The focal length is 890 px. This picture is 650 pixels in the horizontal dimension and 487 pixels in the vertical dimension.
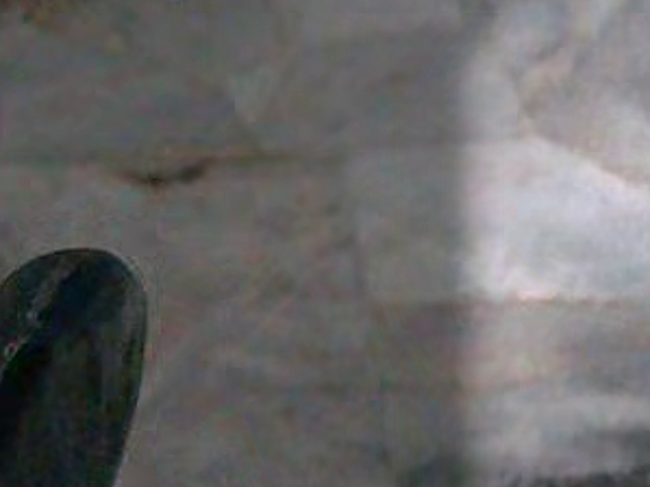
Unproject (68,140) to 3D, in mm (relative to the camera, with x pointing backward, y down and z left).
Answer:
(-857, -99, 245)

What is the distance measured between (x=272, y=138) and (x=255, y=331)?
0.617 ft

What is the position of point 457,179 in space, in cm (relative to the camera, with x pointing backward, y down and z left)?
(-76.8, -5.6, -11.7)

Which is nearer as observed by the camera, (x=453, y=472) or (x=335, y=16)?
(x=453, y=472)

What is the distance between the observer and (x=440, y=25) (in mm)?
829

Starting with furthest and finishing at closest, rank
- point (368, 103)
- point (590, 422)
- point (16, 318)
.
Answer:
point (368, 103) → point (590, 422) → point (16, 318)

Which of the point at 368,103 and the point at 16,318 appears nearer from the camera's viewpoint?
the point at 16,318

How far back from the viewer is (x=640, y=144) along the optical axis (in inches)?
29.43

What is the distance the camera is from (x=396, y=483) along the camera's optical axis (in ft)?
2.202

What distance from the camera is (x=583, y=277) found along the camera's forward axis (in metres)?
0.710

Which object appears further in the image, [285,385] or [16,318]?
[285,385]

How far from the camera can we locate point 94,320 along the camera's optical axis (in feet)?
0.281

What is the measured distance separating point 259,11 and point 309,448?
0.431 m

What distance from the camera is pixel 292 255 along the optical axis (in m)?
0.767

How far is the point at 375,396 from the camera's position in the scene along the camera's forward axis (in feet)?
2.299

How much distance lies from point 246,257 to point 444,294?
17.7 cm

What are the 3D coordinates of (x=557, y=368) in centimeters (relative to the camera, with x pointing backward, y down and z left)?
(-68.4, 9.9, -18.4)

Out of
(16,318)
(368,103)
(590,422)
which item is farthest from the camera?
(368,103)

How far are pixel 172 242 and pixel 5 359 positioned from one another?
731 millimetres

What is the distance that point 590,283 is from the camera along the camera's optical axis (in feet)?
2.321

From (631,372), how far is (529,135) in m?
0.227

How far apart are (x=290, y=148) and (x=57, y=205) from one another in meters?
0.225

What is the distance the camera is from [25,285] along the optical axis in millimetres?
88
